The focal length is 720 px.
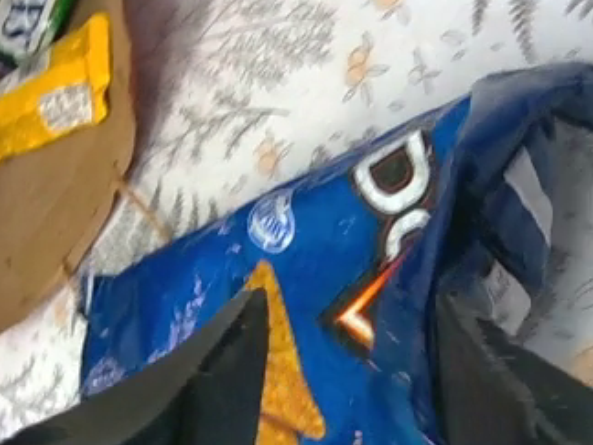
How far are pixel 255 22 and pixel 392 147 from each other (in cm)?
14.2

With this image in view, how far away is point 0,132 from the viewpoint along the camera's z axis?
464 millimetres

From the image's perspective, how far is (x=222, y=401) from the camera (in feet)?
0.318

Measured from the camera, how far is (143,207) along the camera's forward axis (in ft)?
1.294

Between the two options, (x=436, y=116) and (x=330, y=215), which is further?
(x=330, y=215)

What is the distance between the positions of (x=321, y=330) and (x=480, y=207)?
0.351 feet

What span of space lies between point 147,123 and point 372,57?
150 millimetres

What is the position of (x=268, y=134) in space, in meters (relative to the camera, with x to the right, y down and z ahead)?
(-0.014, -0.043, 0.346)

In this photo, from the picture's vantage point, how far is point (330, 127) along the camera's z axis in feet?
1.057

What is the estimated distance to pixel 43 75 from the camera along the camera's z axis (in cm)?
43.5

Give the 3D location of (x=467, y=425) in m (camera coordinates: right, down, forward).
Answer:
(0.024, 0.028, 0.099)

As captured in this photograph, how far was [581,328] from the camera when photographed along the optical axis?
0.241 m

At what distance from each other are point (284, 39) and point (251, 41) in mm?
22

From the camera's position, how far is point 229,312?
0.423 feet

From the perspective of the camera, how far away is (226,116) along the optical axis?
1.200 feet

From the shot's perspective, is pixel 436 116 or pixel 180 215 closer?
pixel 436 116

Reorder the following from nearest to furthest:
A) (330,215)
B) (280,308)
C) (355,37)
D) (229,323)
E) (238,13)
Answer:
(229,323)
(330,215)
(280,308)
(355,37)
(238,13)

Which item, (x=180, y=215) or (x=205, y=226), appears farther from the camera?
(x=180, y=215)

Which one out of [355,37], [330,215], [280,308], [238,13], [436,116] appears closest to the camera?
[436,116]

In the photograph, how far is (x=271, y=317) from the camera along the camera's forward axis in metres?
0.298

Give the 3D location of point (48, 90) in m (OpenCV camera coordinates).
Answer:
(-0.146, -0.078, 0.431)

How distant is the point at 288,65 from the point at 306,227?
98 mm
